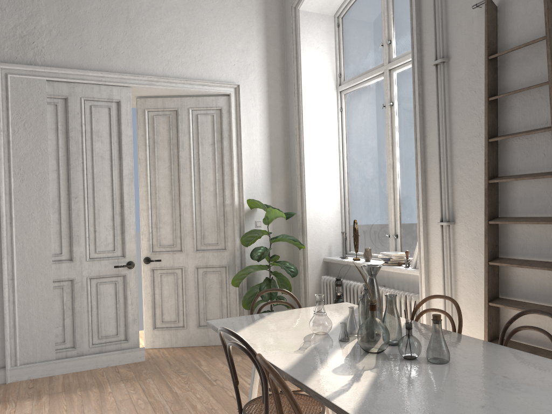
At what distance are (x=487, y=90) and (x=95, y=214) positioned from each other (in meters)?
3.68

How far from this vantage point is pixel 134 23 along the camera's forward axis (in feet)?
16.2

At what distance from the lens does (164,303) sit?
5362 millimetres

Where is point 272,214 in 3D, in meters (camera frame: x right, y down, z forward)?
(-0.04, 0.03, 5.03)

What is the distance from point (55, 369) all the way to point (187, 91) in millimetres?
3103

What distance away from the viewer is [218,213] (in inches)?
212

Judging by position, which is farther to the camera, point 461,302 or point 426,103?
point 426,103

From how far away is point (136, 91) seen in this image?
5134 mm

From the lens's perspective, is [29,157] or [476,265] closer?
[476,265]

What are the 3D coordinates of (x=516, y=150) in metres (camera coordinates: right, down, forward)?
(1.47, -0.37, 2.92)

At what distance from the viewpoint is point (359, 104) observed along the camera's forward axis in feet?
17.1

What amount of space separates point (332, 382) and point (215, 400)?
7.04 ft

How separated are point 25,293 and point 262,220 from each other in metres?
2.40

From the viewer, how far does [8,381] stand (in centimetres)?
437

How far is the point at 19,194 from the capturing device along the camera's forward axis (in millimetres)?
4457

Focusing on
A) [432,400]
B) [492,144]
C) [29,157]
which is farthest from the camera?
[29,157]

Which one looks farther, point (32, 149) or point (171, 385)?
point (32, 149)

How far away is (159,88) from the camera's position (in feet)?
16.5

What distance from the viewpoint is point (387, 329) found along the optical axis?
2312mm

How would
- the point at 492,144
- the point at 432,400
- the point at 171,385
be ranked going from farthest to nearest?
the point at 171,385 > the point at 492,144 > the point at 432,400

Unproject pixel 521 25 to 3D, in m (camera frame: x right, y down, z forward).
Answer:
(1.47, -1.11, 2.87)

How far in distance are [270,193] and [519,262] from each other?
10.3ft

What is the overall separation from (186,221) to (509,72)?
3.57 m
